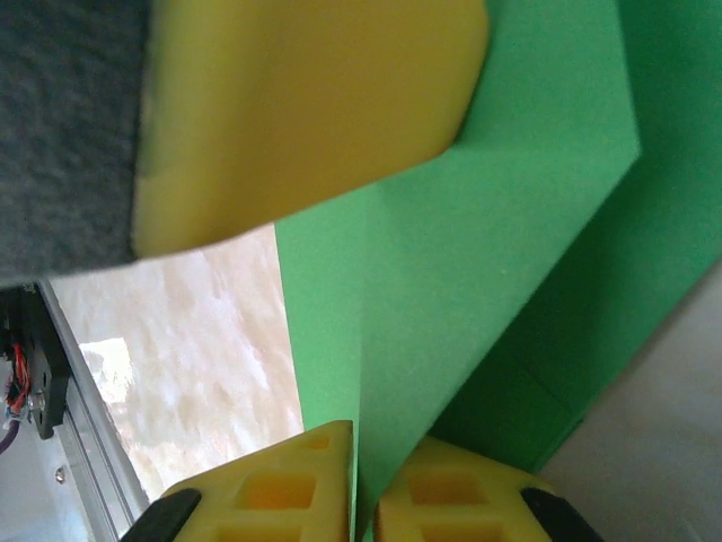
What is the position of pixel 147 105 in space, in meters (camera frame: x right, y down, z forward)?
(-0.012, -0.010, 0.025)

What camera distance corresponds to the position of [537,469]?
7.3cm

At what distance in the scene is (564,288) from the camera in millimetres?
66

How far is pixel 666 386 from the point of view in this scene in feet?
0.20

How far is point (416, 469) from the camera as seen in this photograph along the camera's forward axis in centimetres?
7.1

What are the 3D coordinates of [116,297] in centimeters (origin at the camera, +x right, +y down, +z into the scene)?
(-11.2, 1.0, 20.1)

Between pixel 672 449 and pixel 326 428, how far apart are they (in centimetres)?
5.6

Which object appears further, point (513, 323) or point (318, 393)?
point (318, 393)

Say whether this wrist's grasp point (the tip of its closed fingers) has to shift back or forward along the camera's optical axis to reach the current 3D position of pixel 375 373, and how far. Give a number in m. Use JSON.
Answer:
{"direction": "back", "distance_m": 0.030}

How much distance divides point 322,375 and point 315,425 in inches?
0.53

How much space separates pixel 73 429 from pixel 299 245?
25.3cm

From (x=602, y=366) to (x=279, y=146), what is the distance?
0.190 feet

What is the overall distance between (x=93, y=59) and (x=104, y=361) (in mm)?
233

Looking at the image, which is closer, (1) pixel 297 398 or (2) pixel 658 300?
(2) pixel 658 300

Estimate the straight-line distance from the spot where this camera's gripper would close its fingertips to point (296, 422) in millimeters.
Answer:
30

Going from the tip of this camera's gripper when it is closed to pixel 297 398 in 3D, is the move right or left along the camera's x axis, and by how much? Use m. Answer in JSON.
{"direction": "left", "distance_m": 0.017}

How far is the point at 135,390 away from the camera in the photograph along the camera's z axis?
0.19 m

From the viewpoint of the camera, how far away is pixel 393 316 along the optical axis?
0.06 m

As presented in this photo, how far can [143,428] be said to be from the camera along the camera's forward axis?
7.52 inches

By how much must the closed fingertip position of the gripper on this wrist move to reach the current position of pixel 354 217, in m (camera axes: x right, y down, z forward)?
(-0.002, -0.048, 0.006)

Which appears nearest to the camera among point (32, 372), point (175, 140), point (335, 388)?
point (175, 140)

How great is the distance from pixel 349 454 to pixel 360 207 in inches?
2.01

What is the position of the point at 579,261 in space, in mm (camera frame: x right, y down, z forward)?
(32, -2, 64)

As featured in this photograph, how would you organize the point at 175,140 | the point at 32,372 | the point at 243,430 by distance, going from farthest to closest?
1. the point at 32,372
2. the point at 243,430
3. the point at 175,140

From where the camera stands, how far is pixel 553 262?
0.05m

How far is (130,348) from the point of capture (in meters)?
0.20

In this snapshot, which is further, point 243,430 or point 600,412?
point 243,430
